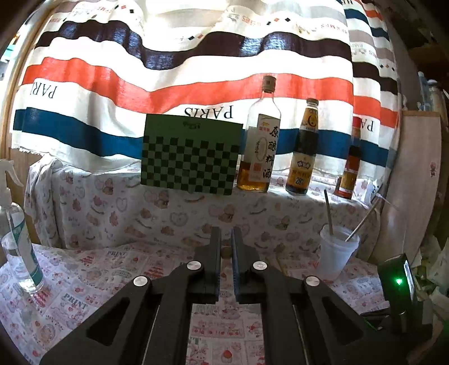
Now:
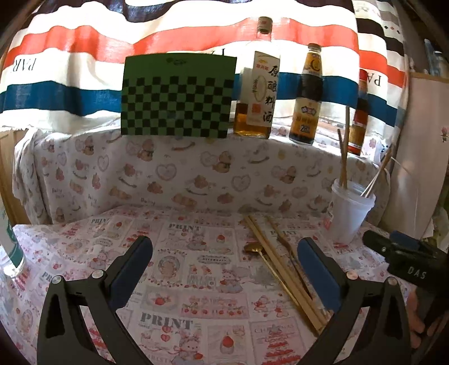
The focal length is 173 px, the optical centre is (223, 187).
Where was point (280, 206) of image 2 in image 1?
[274, 248]
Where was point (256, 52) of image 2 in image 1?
[259, 115]
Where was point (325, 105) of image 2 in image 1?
[319, 157]
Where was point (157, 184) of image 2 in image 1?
[170, 228]
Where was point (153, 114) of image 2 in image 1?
[170, 171]
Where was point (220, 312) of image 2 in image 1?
[222, 333]
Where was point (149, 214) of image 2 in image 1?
[161, 252]
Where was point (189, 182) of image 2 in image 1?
[198, 228]
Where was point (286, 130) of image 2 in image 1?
[284, 180]
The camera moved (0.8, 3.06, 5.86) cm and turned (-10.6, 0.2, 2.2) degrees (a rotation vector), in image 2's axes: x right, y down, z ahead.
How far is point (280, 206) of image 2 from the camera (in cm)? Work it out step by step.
Same point in image 1: (274, 248)
Lens distortion: too large to triangulate
Estimated depth ~ 35.1 cm
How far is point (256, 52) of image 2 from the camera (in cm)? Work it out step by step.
Same point in image 1: (259, 115)
Lens distortion: too large to triangulate
Estimated depth ~ 22.6 cm
